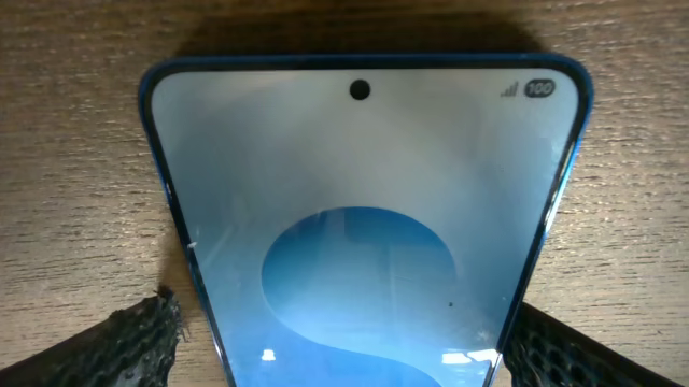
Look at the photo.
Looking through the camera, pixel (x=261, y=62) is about 2 inches away.
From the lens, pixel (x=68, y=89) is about 3 inches away.
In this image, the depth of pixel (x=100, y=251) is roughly 3 inches.
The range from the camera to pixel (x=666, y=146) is 3 inches.
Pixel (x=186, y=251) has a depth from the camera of 3 inches.
